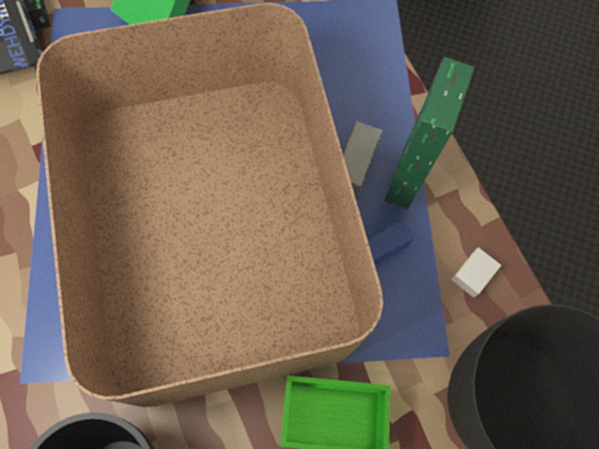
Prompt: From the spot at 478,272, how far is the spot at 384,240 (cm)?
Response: 9.8

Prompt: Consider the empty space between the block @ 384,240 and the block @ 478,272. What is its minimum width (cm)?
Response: 5.2

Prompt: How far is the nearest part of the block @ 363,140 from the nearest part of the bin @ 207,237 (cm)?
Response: 0.7

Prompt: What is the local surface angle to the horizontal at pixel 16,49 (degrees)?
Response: 33

